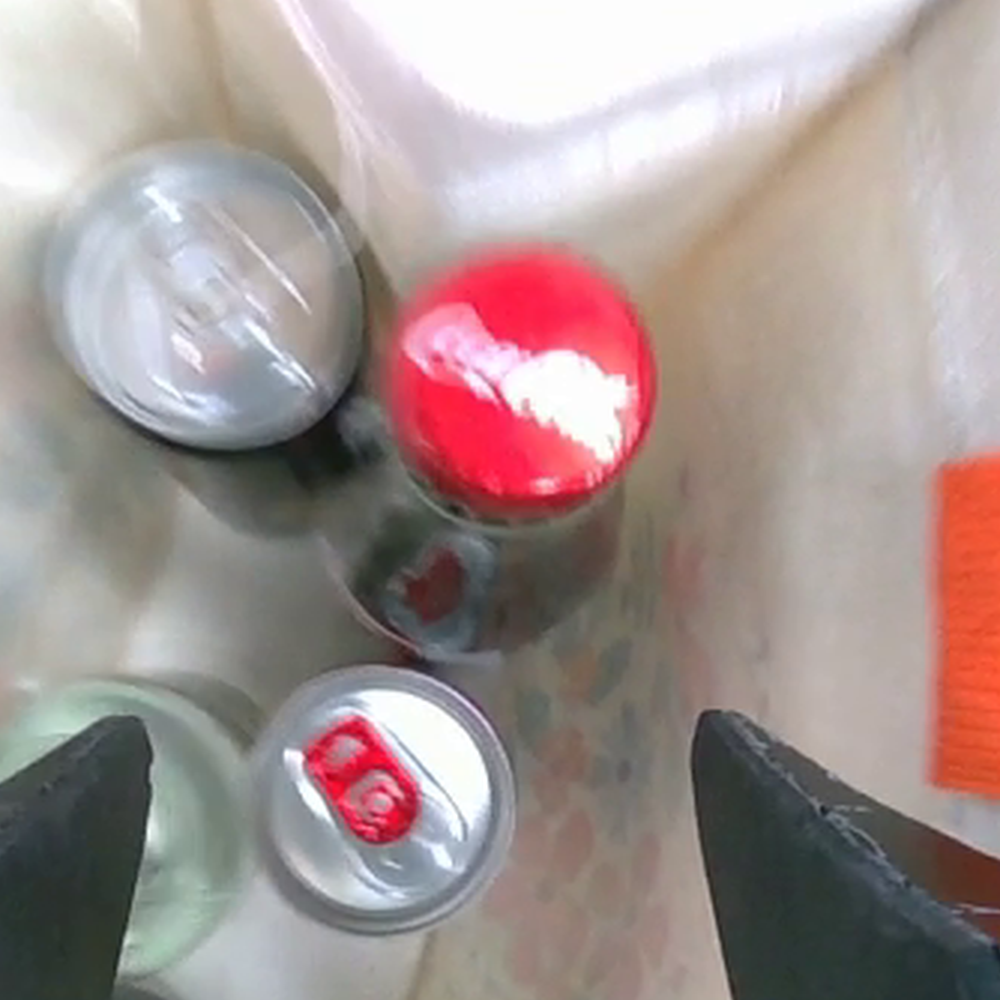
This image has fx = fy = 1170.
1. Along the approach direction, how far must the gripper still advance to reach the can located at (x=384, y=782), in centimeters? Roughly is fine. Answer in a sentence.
Measured along the approach axis, the fingertips are short of the can located at (x=384, y=782) by 3 centimeters.
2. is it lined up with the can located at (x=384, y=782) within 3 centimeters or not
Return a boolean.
False
